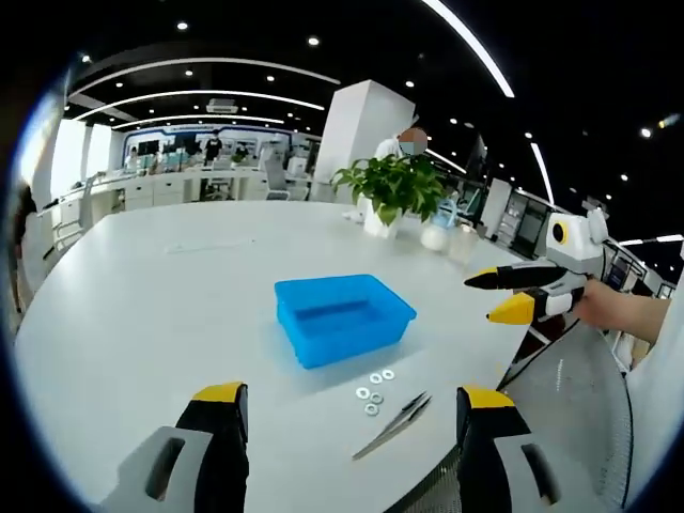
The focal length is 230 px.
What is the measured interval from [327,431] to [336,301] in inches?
8.29

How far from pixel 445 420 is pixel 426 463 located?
0.063 m

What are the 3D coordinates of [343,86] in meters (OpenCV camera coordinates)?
(-0.192, -3.292, 2.808)

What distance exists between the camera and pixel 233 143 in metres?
4.063

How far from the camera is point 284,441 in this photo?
0.524 ft

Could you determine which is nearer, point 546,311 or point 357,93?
point 546,311

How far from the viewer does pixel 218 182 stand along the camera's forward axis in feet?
11.508

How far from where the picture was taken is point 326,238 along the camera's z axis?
26.57 inches

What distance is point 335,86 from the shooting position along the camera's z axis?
287.4cm

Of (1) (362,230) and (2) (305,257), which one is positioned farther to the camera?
(1) (362,230)

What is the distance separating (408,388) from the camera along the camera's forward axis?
250 millimetres

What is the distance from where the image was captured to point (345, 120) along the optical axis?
2.761 meters

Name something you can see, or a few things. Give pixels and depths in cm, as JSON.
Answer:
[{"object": "metal tweezers", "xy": [393, 424], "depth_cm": 20.0}, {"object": "container", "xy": [342, 314], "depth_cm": 35.3}]

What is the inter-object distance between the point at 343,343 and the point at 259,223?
591 mm

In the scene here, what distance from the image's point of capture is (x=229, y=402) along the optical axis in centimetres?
7.6

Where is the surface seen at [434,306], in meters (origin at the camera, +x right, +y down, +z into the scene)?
(0.166, 0.058, 0.449)

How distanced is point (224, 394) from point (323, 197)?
3441 millimetres

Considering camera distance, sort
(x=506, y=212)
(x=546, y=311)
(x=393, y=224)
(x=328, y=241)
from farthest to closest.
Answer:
(x=506, y=212) > (x=393, y=224) > (x=328, y=241) > (x=546, y=311)
